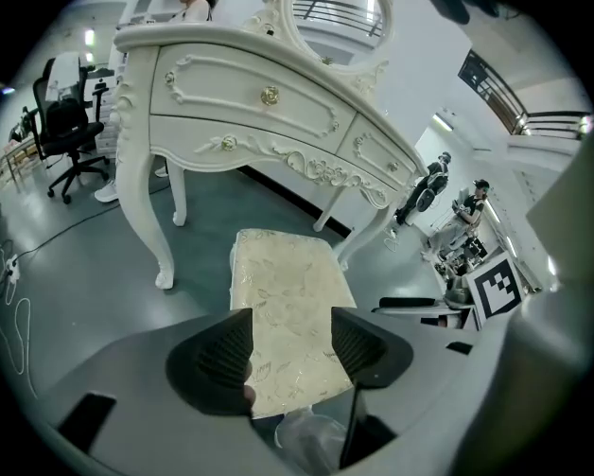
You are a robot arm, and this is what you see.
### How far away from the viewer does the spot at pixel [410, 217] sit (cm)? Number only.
272.6

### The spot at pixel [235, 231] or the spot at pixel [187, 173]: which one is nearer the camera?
spot at pixel [235, 231]

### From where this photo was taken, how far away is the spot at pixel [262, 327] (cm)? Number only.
18.6

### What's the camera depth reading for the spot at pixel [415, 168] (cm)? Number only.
41.3

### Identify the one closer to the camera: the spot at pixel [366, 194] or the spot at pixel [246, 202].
spot at pixel [366, 194]

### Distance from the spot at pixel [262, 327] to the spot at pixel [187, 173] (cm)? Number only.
133.9

